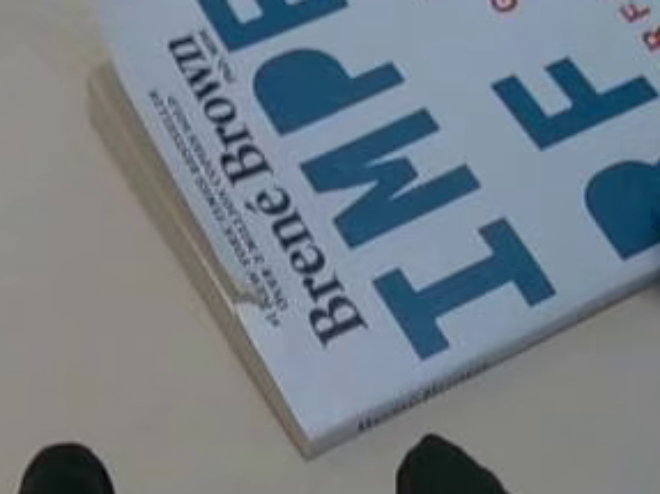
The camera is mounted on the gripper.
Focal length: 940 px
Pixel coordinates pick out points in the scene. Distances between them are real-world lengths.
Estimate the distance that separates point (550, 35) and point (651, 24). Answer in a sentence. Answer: distance from point (550, 35) to point (651, 24) is roughly 2.8 cm
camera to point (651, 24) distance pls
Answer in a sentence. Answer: The depth of point (651, 24) is 27.9 cm.
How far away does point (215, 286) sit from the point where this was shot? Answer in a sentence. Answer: From the viewpoint of this photo, point (215, 286) is 24.0 cm away.
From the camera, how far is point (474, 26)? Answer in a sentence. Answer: The z-distance from the camera to point (474, 26) is 27.4 cm.
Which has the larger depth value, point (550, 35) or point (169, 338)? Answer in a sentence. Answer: Given point (550, 35) and point (169, 338), the farther one from the lens is point (550, 35).
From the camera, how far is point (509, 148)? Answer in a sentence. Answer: The depth of point (509, 148) is 25.6 cm.
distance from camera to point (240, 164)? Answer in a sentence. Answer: Seen from the camera, point (240, 164) lies at a depth of 24.6 cm.
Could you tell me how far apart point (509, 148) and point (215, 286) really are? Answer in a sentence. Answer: The vector from point (509, 148) to point (215, 286) has a length of 8.5 cm.
